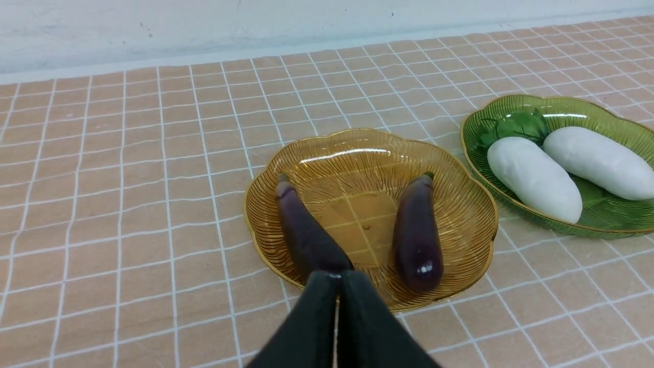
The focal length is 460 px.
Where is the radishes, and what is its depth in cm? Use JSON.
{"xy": [534, 179], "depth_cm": 49.7}
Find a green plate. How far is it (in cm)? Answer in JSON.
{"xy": [613, 117], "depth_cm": 59.1}
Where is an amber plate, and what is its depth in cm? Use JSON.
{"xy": [358, 148], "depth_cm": 52.4}
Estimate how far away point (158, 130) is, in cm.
59.5
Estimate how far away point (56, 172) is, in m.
0.53
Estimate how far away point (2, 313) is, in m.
0.40
